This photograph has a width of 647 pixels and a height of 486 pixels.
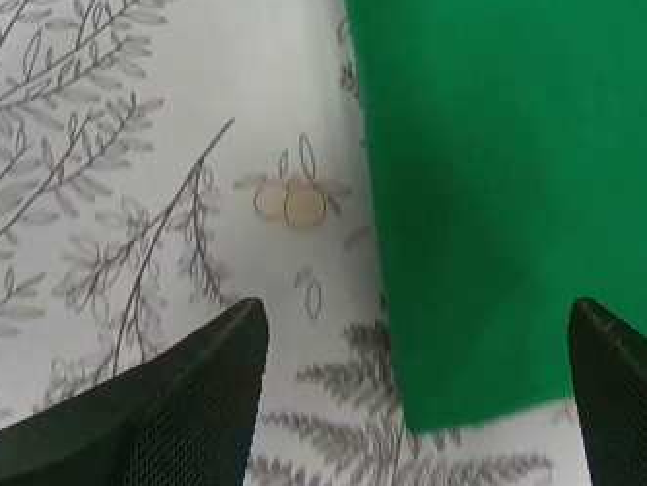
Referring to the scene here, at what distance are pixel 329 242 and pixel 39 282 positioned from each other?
0.06 meters

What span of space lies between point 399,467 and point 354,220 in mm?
64

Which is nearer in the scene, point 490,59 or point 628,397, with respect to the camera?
point 628,397

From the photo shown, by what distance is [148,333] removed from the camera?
0.578 ft

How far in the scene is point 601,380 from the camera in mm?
122

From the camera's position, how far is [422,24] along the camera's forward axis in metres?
0.17

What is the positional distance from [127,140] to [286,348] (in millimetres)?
59

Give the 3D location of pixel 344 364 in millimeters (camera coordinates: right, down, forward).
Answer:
(5, 29, 184)

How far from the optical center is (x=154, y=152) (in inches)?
6.67

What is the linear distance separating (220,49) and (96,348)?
0.232 ft

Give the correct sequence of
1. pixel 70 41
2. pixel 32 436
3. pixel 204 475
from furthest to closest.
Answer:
pixel 70 41
pixel 204 475
pixel 32 436

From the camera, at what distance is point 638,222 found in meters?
0.18

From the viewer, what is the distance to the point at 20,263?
6.68 inches

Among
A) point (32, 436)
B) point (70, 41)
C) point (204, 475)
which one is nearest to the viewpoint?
point (32, 436)

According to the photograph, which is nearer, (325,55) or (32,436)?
(32,436)

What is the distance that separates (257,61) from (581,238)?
0.287 ft

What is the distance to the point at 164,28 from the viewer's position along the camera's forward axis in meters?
0.17

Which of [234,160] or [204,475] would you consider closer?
[204,475]

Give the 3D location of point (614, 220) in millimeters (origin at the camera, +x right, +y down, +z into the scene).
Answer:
(72, -5, 182)

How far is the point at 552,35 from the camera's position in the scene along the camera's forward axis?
0.17m

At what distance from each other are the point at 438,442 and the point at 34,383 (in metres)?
0.10

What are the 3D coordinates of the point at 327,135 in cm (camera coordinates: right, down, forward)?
(0.1, -2.4, 17.4)

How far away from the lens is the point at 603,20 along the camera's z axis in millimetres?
172
